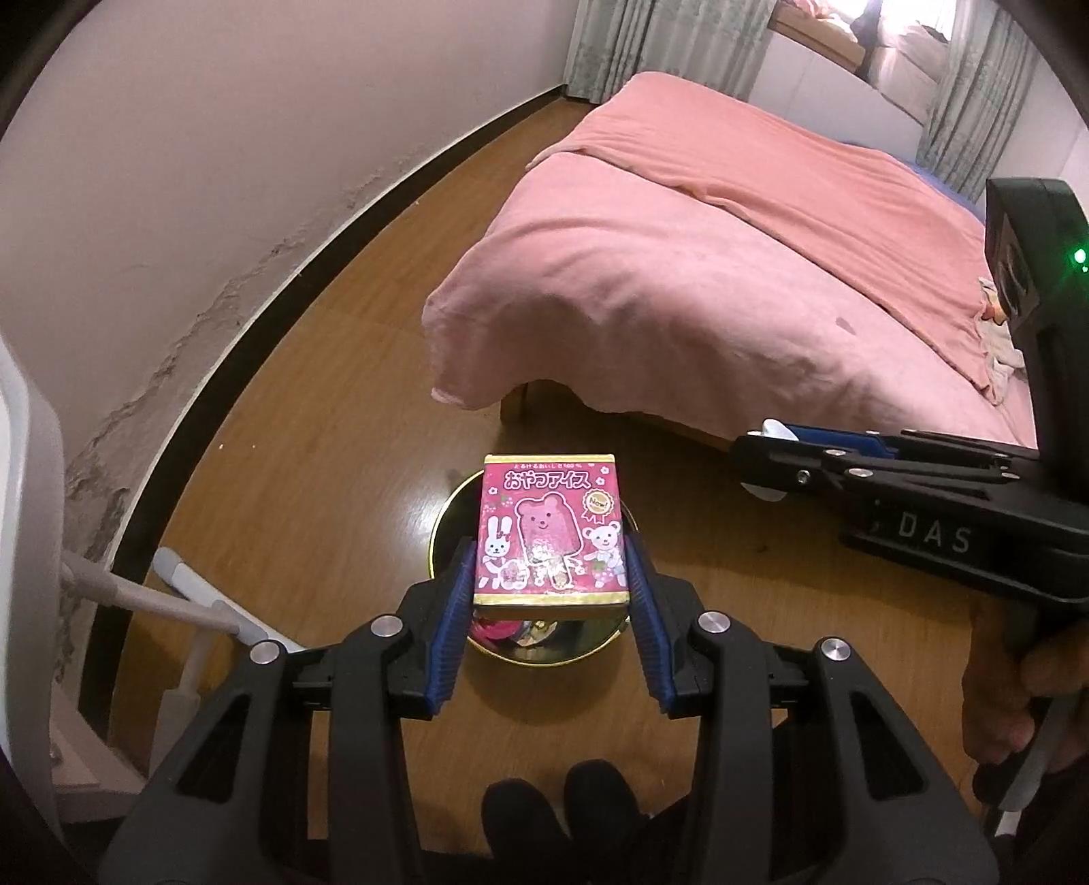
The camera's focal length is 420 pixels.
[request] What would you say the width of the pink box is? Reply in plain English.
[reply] Around 4.1 centimetres across.
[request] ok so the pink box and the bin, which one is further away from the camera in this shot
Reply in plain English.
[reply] The bin is the more distant one.
